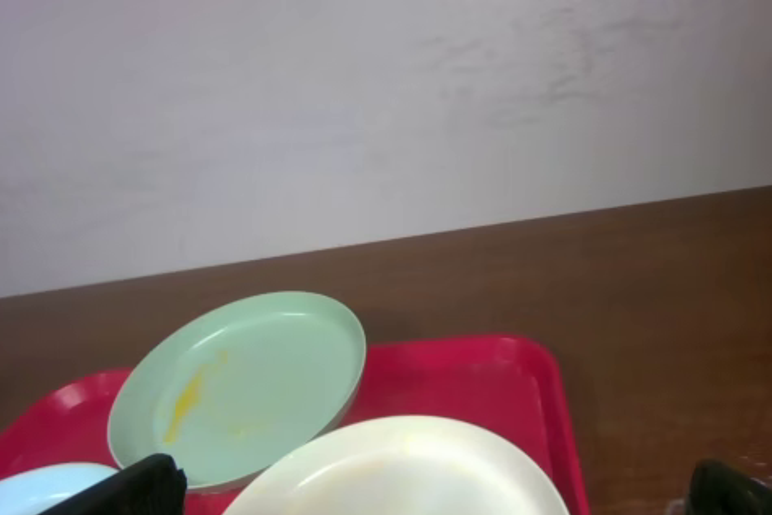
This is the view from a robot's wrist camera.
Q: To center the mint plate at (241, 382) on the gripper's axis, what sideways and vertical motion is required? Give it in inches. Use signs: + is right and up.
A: (-5.8, -6.3)
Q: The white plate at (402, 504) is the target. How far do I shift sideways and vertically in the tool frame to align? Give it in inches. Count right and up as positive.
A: (-0.7, -6.2)
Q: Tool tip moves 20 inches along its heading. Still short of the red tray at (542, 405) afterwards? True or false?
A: False.
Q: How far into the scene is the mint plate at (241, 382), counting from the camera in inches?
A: 15.9
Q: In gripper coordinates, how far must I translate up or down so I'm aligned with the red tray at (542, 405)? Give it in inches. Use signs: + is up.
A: -5.6
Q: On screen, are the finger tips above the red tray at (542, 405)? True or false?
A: False.
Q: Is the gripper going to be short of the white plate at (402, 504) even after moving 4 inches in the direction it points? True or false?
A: True.
